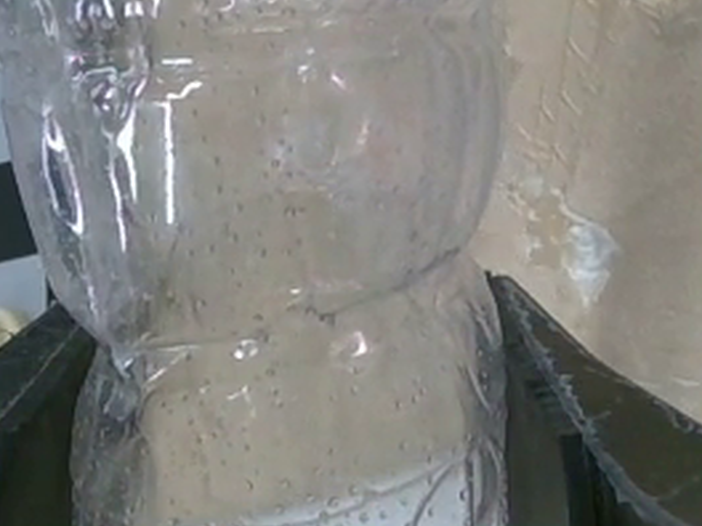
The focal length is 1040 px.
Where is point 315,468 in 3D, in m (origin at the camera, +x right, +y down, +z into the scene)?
(-0.003, 0.018, 0.095)

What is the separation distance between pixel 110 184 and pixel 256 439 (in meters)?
0.026

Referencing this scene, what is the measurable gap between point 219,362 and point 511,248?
214 millimetres

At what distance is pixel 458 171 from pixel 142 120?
30 millimetres

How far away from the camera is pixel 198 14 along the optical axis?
84 millimetres

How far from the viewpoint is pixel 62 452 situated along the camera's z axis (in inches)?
4.47

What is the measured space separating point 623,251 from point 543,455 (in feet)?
0.638

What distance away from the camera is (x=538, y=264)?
29.3 cm

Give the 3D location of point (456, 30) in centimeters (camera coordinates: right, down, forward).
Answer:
(1.0, -2.1, 9.4)

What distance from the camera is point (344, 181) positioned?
9.0cm

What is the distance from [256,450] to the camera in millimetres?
93

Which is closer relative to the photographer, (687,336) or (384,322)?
(384,322)

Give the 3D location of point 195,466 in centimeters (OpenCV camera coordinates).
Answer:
(-1.3, 1.7, 9.3)

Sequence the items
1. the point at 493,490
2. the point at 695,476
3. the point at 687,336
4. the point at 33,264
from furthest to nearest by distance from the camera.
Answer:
the point at 33,264 → the point at 687,336 → the point at 493,490 → the point at 695,476

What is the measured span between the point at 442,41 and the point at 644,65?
217mm

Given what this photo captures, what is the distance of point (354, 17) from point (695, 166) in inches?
8.48

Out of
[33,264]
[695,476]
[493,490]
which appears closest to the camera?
[695,476]

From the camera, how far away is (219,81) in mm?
85

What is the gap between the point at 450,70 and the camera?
0.311ft

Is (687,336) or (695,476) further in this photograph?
(687,336)

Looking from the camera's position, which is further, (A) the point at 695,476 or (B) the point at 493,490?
(B) the point at 493,490

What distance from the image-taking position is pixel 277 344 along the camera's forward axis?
0.092 m

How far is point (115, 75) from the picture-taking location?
0.279 feet
